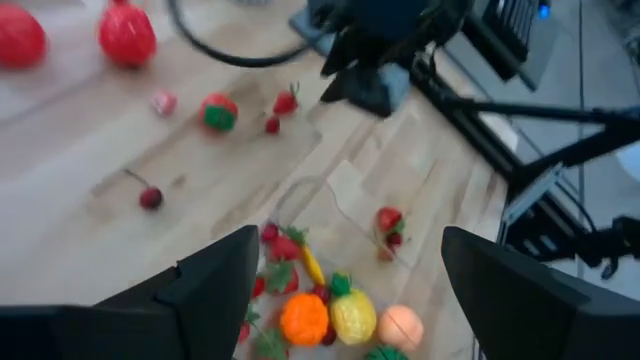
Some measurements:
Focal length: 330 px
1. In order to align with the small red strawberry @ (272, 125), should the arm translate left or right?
left
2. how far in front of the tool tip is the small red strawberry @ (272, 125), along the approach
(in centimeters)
33.2
